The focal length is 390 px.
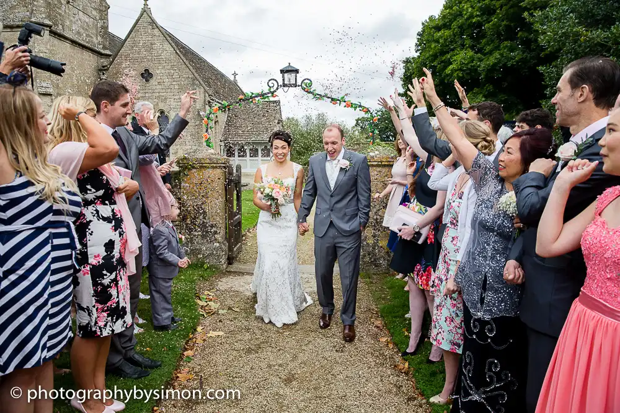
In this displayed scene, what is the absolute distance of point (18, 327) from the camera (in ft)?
7.46

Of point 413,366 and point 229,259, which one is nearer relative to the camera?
point 413,366

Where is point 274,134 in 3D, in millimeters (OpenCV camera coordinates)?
(-513, -1044, 5676)

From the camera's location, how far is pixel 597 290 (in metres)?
1.93

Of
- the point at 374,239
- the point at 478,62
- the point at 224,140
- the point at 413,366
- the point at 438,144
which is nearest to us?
the point at 438,144

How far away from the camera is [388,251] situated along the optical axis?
7.63m

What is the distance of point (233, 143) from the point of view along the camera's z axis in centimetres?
3553

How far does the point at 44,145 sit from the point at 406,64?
29935 millimetres

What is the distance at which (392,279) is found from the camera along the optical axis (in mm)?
7219

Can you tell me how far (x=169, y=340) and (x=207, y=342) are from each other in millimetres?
441

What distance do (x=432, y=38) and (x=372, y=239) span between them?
21.4 m

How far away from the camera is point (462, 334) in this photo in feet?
10.9

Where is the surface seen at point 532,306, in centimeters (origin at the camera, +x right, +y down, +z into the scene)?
(131, 59, 233)

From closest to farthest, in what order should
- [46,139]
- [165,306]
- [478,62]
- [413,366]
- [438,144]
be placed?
[46,139] → [438,144] → [413,366] → [165,306] → [478,62]

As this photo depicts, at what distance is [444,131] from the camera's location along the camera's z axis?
279cm

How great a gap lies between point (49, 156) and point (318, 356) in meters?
3.33

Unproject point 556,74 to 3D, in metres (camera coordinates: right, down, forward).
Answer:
(5.57, -2.99, 8.92)

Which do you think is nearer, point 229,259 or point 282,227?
point 282,227

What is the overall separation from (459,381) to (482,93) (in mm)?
18229

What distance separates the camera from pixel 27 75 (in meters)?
3.19

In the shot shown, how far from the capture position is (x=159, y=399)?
11.7ft

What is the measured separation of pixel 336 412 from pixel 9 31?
2580 centimetres

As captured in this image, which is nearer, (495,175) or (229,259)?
(495,175)
